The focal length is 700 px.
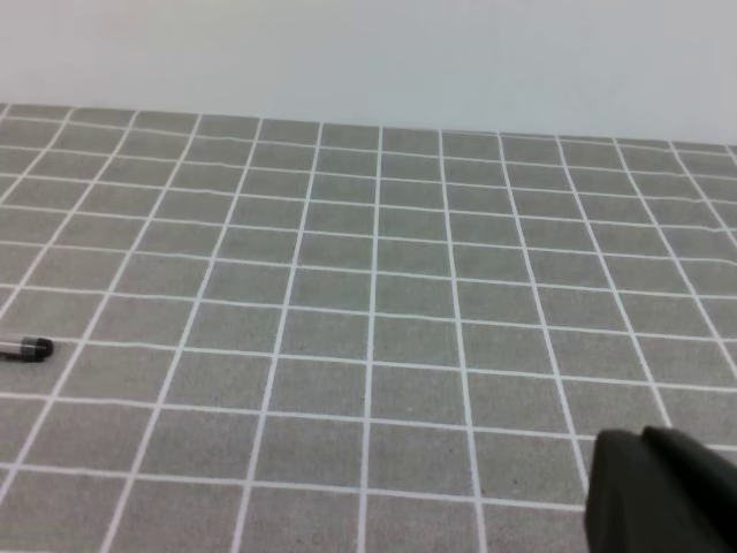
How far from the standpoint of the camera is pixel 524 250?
0.442 meters

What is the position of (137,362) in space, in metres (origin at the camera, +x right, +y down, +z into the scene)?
(-0.107, 0.032, 0.343)

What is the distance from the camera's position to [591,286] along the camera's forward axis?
1.367 feet

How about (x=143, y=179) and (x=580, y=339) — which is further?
(x=143, y=179)

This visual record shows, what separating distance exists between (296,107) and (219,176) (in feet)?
0.352

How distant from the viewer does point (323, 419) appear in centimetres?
32.2

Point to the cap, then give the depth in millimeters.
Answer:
(23,349), 340 millimeters

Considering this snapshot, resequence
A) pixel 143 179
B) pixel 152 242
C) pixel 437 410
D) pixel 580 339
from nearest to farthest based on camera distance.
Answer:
pixel 437 410 < pixel 580 339 < pixel 152 242 < pixel 143 179

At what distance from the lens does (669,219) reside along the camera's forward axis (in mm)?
481

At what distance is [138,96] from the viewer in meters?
0.548

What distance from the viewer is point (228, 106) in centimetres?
55.4

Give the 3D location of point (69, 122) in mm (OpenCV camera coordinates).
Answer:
(-216, -131, 531)

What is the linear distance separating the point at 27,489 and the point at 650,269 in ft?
1.181

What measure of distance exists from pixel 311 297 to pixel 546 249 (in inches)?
6.20

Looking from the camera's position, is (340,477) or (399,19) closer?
(340,477)

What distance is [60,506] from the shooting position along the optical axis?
279 millimetres

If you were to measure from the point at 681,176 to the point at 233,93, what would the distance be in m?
0.347

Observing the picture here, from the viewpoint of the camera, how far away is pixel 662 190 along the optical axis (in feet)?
1.678
